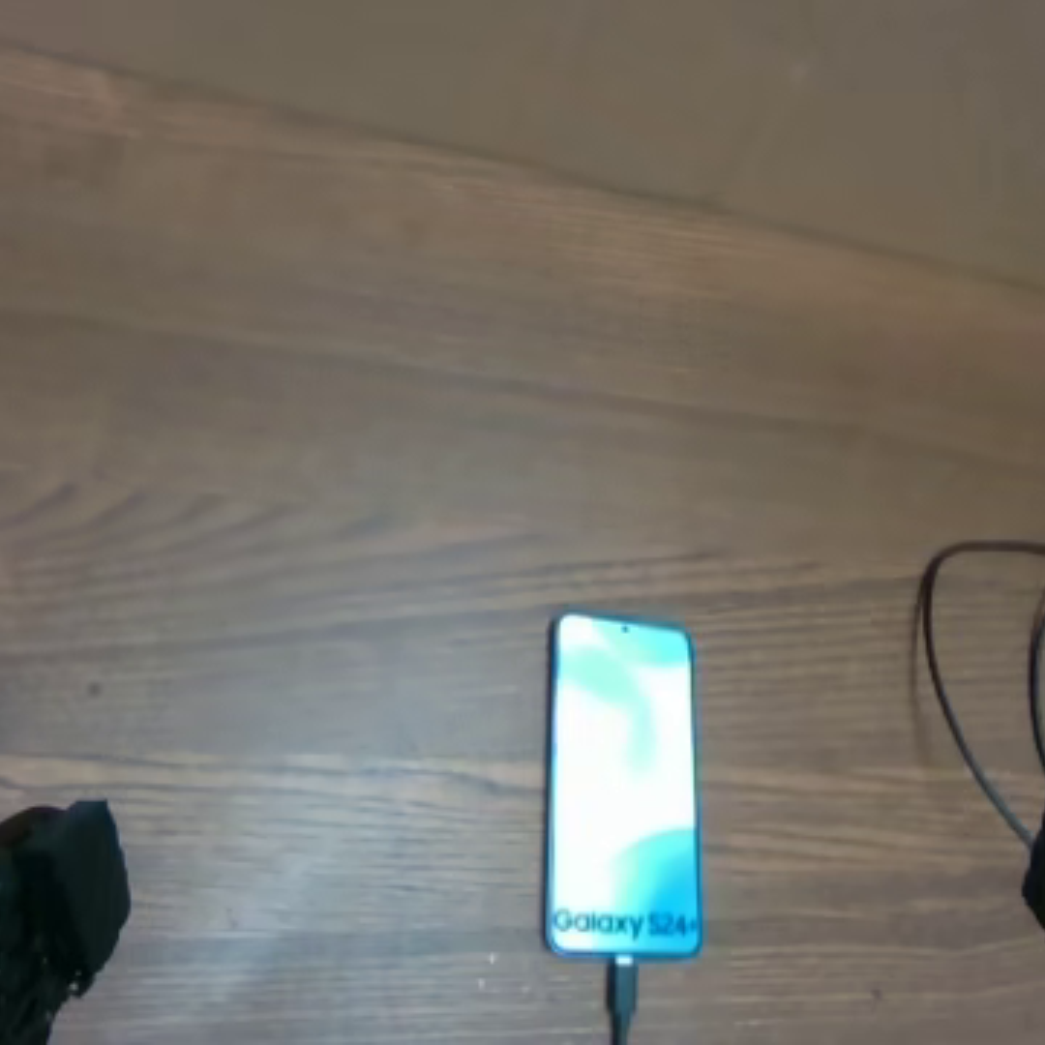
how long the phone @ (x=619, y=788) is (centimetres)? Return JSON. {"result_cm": 15.5}
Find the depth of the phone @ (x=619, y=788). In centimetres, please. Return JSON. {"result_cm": 44.5}
